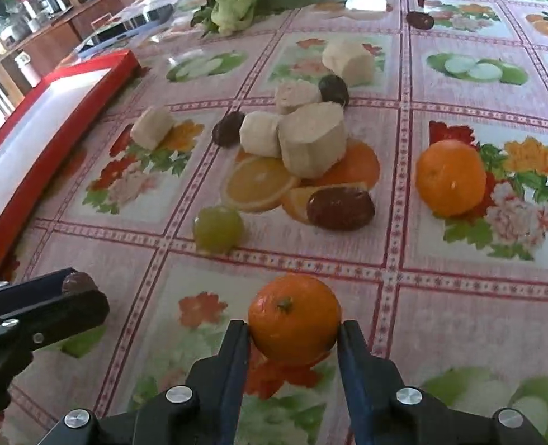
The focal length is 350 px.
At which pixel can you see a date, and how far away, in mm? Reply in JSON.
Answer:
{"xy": [76, 283], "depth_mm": 149}

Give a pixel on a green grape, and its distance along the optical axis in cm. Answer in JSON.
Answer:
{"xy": [218, 227], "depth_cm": 16.3}

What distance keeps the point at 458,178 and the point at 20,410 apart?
27.1cm

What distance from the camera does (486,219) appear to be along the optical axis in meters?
0.147

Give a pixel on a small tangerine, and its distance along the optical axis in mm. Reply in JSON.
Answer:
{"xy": [294, 320], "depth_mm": 107}

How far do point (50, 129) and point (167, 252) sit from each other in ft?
0.911

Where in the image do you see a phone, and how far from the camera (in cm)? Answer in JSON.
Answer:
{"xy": [125, 29], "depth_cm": 44.9}

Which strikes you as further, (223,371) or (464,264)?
(464,264)

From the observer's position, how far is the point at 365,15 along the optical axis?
0.976ft

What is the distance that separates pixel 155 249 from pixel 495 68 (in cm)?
27.7

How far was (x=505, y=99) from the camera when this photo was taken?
0.189 meters

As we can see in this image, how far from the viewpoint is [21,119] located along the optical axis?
0.365 m

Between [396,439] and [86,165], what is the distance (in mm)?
288

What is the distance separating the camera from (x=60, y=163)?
262 mm

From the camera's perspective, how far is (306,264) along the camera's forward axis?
159 millimetres

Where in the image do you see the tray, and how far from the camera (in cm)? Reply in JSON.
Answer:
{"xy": [30, 183], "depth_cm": 23.3}

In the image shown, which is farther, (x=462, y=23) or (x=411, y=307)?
(x=462, y=23)

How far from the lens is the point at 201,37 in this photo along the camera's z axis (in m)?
0.348

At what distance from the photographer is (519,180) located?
0.153 metres

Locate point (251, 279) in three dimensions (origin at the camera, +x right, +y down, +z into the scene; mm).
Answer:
(-11, 27, 162)

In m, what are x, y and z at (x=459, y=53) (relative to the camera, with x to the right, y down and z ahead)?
(0.151, -0.143, 0.230)
